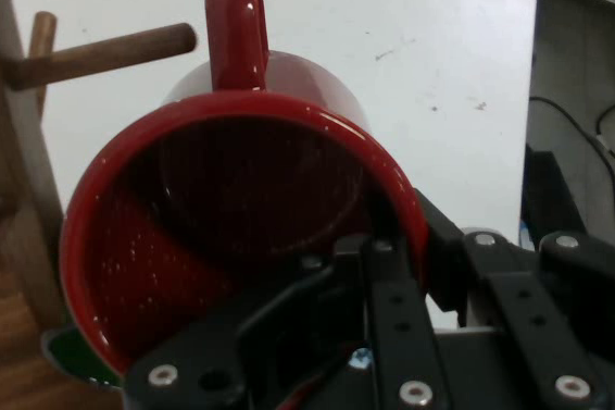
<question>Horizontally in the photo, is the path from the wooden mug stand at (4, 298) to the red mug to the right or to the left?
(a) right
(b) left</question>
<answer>a</answer>
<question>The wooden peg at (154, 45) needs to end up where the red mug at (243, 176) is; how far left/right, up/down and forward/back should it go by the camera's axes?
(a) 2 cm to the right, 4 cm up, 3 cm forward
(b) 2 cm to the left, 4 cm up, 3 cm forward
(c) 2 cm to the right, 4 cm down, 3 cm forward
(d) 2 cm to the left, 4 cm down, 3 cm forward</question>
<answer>c</answer>
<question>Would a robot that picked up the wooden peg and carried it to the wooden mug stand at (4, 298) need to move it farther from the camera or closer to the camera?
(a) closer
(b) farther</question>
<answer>b</answer>
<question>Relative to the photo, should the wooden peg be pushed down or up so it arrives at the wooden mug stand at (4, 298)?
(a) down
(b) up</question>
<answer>a</answer>
